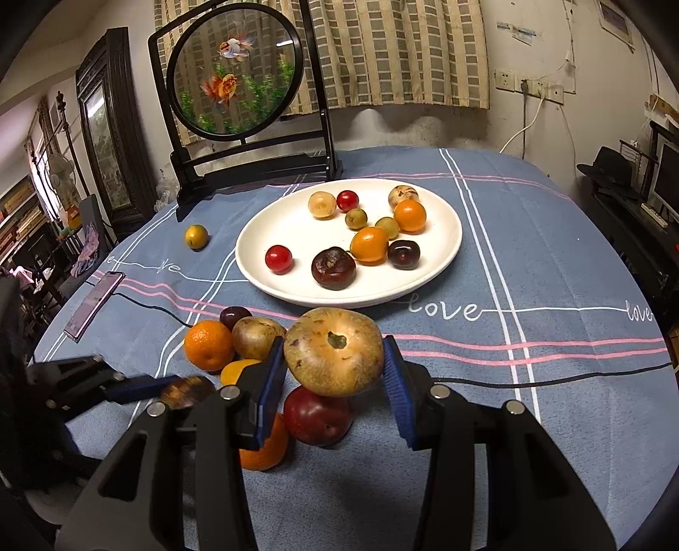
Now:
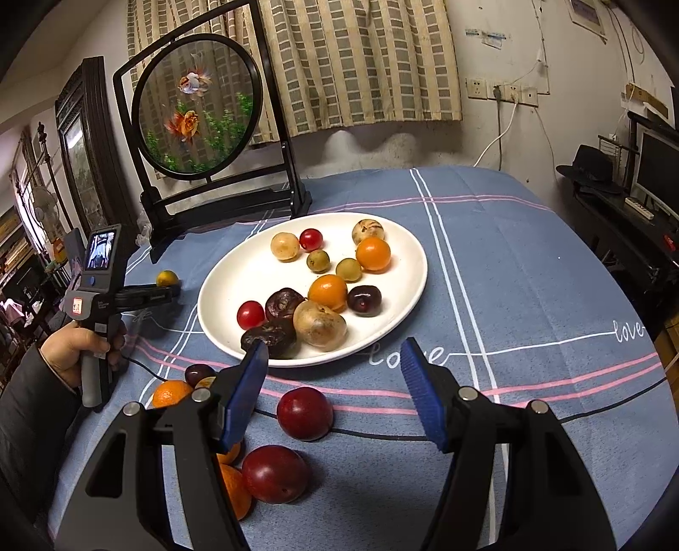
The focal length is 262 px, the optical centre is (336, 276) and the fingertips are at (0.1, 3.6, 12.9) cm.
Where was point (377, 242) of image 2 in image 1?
[414, 204]
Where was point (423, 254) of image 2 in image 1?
[457, 219]
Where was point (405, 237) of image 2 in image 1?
[440, 203]
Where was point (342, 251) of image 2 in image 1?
[379, 213]
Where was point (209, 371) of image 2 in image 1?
[246, 313]
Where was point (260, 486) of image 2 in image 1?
[305, 422]
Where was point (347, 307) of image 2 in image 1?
[387, 260]
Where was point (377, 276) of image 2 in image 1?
[413, 236]
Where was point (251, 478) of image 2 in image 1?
[295, 415]
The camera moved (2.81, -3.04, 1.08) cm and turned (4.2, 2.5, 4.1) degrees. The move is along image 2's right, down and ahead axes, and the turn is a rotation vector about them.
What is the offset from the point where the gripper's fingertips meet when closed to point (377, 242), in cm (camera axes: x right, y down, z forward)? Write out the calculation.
Match in image 1: (414, 204)
Lens distortion: too large to triangulate
Estimated depth ≈ 28.2 cm
Right of the camera ≈ 4.5 cm
Down from the camera ≈ -3.8 cm
Offset = (right, down, depth) - fingertips = (4.5, -3.8, 28.2) - (0.1, 3.6, 12.9) = (4.4, -7.4, 15.3) cm
If I closed now, would that point be between the fingertips? no
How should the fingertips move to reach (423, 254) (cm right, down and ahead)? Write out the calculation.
Match in image 1: (457, 219)
Lens distortion: too large to triangulate
Estimated depth ≈ 25.8 cm
Right of the camera ≈ 9.0 cm
Down from the camera ≈ -2.3 cm
Offset = (right, down, depth) - fingertips = (9.0, -2.3, 25.8) - (0.1, 3.6, 12.9) = (8.9, -5.9, 12.9) cm
If I closed now, would that point be between the fingertips? no
